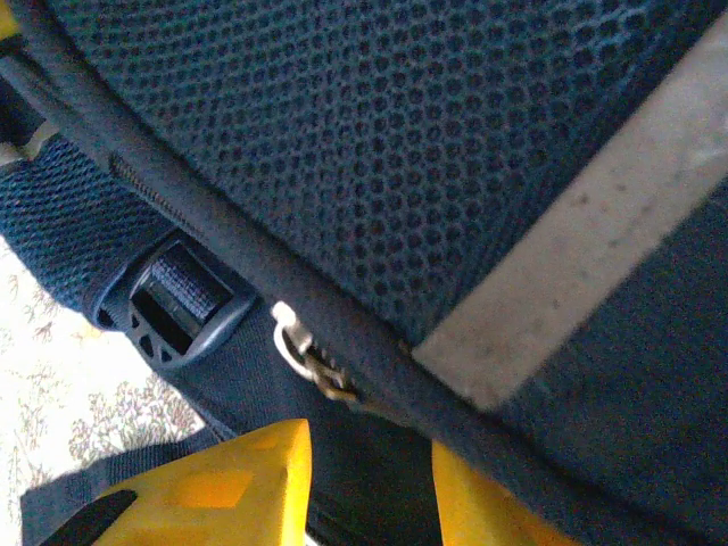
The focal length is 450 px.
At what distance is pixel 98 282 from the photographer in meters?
0.132

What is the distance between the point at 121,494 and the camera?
6.3 centimetres

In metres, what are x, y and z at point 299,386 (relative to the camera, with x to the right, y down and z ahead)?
(-0.020, 0.033, 0.131)

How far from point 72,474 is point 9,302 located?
9.7 cm

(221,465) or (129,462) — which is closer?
(221,465)

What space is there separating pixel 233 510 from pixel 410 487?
0.231ft

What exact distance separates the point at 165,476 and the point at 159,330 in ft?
0.223

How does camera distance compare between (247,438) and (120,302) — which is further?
(120,302)

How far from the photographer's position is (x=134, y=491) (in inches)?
2.49

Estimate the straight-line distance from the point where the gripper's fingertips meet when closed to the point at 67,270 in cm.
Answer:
10.6

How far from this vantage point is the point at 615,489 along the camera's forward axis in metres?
0.061

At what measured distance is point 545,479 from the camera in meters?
0.060

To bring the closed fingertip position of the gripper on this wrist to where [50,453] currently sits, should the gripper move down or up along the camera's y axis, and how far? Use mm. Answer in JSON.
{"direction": "down", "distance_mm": 42}

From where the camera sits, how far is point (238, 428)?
0.438 ft

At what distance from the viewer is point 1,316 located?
21.9cm

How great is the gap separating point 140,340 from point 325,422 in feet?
0.192

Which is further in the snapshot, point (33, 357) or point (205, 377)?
point (33, 357)

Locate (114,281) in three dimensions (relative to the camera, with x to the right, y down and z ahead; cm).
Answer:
(-7.5, 0.3, 13.1)

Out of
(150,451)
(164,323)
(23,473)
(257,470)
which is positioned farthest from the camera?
(23,473)

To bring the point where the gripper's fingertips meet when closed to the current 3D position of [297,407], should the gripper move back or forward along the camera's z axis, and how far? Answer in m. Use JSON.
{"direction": "forward", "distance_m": 0.037}

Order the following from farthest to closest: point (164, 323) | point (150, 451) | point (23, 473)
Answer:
point (23, 473) > point (150, 451) > point (164, 323)

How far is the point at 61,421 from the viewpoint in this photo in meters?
0.189

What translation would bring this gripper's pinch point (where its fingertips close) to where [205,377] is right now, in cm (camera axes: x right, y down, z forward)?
(-5.1, -0.3, 4.4)

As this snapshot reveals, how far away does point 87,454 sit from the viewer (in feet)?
0.590

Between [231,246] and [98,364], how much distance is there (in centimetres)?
15.6

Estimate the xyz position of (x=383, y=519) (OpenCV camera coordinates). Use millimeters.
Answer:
(4, 66, 118)
